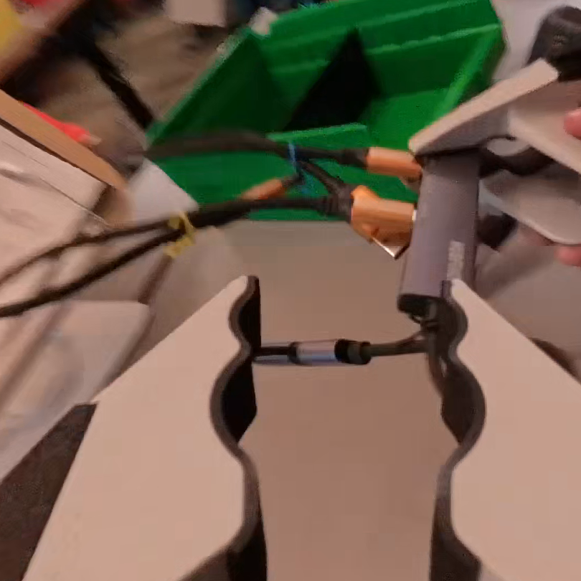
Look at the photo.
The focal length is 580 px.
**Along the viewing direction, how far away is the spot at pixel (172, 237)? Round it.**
Close to 10 inches.

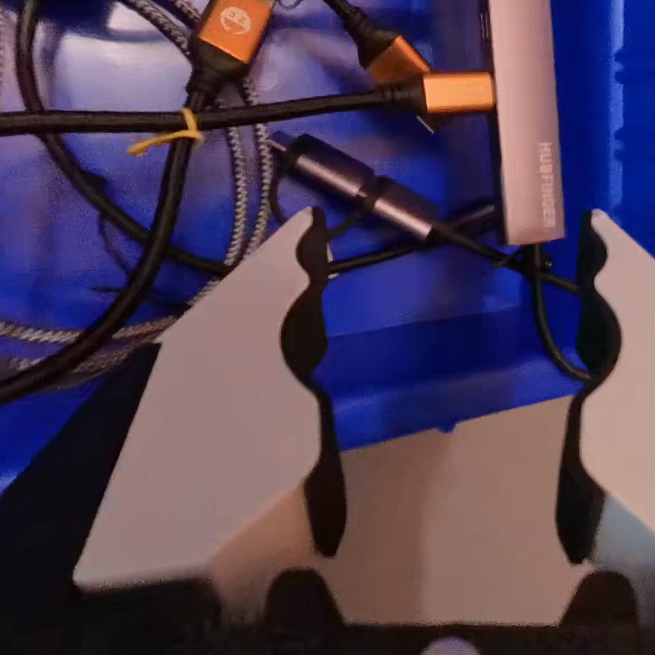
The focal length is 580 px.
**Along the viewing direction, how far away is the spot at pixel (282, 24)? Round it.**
Close to 7 inches.

